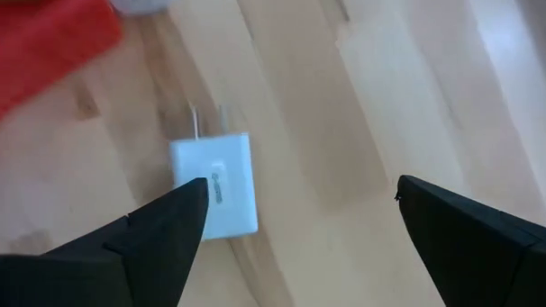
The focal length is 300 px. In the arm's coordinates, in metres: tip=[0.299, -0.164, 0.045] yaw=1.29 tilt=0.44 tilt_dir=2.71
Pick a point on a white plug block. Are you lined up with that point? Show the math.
White plug block: at (214, 158)
Spot straight below the gripper: (293, 184)
Gap right in the image ~ -0.041 m
Gap up in the image ~ 0.014 m
Image right, in the arm's axes = (cos(yaw), sin(yaw)) = (cos(1.29), sin(1.29)) = (0.277, 0.961)
Image up, in the arm's axes = (-sin(yaw), cos(yaw)) = (-0.961, 0.277)
Move = gap right * image right + gap up * image up = -0.041 * (0.277, 0.961) + 0.014 * (-0.961, 0.277) = (-0.025, -0.036) m
New position = tip + move = (0.299, -0.164) + (-0.025, -0.036) = (0.274, -0.200) m
Distance to move = sqrt((-0.025)**2 + (-0.036)**2) = 0.044 m
Lined up (within 0.02 m)? 0.044 >= 0.02, so no
